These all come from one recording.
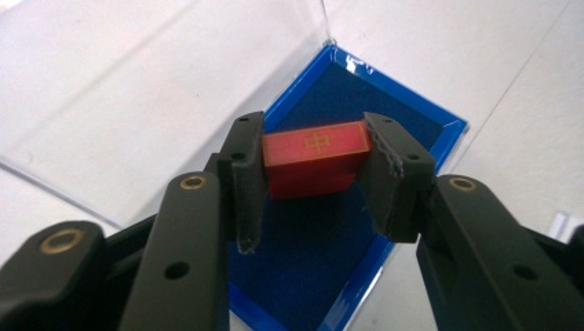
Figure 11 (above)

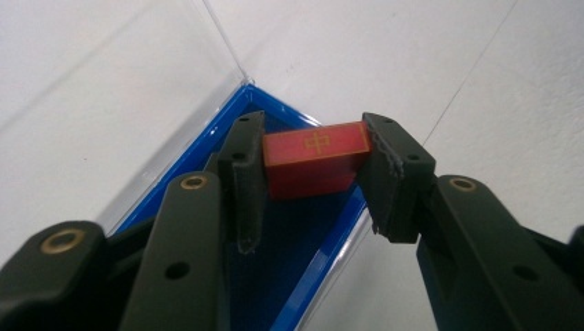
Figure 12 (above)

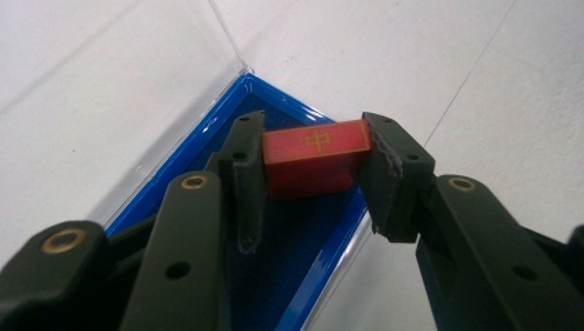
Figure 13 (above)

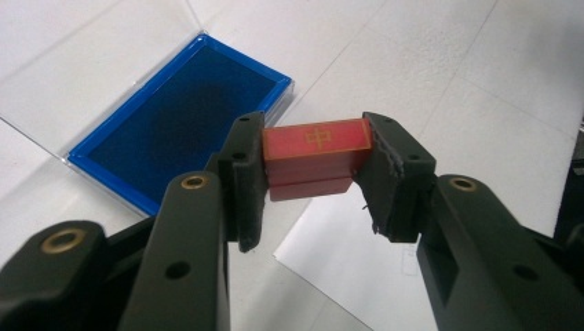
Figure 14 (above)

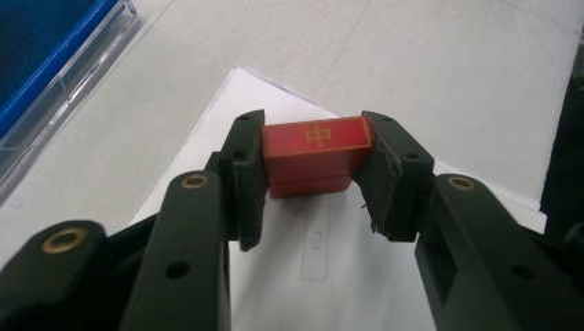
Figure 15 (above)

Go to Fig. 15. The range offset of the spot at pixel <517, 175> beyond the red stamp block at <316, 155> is 0.034 m.
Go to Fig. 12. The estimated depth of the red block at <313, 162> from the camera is 0.099 m.
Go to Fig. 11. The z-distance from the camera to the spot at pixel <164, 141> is 0.159 m.
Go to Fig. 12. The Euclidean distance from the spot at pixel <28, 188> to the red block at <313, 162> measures 0.147 m.
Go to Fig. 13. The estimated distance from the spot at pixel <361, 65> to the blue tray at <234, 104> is 0.078 m.
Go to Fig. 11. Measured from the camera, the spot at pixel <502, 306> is 0.048 m away.
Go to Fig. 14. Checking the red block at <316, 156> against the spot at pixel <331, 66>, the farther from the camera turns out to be the spot at pixel <331, 66>.
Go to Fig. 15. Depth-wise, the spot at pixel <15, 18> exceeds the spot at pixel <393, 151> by 0.049 m.
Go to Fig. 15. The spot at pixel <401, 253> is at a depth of 0.117 m.
